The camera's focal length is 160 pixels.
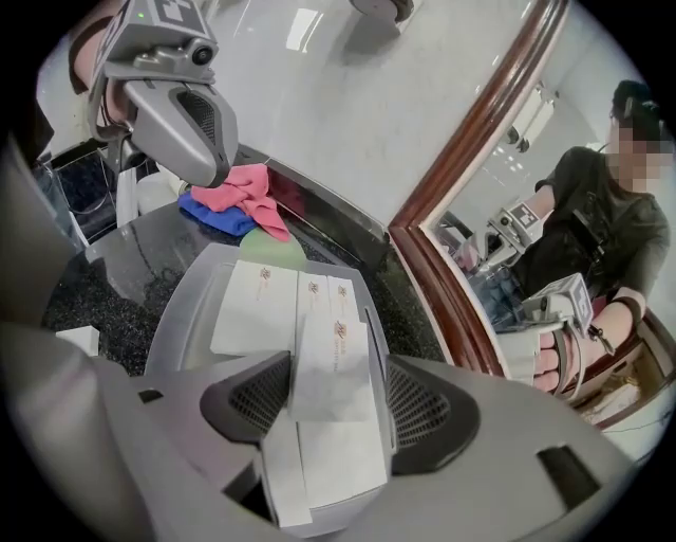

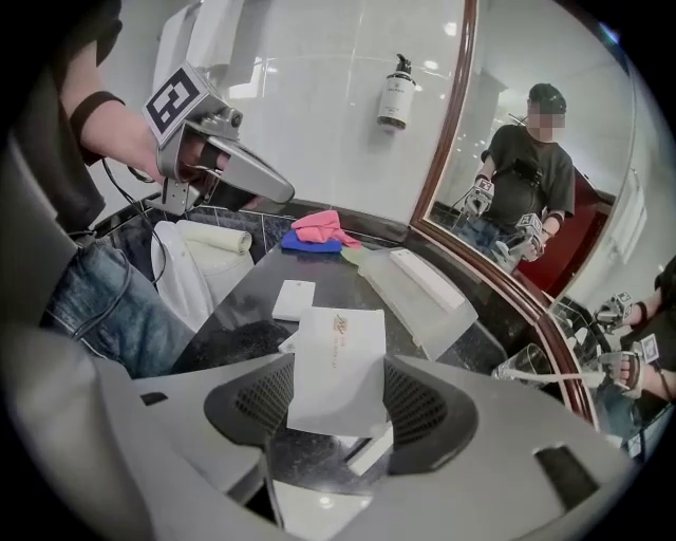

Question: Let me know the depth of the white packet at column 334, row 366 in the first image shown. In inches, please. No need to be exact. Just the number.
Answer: 4

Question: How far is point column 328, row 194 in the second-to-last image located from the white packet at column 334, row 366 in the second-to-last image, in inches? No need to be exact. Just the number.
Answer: 8

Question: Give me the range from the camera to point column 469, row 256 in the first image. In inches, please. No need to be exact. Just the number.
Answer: 4

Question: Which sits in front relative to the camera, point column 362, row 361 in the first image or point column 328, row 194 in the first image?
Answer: point column 362, row 361 in the first image

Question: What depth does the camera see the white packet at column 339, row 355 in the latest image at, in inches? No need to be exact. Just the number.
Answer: 4

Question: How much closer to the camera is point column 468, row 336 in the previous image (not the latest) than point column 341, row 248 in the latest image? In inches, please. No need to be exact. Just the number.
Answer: 13

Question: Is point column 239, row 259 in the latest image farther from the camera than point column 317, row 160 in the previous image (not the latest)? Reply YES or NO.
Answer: YES.

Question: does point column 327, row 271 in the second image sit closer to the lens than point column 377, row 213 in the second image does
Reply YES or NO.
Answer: YES.

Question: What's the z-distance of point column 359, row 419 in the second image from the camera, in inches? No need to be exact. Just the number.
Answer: 3

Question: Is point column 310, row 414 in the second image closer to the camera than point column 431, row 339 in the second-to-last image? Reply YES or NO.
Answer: YES.

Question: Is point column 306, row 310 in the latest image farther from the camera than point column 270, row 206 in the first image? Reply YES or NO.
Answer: NO.

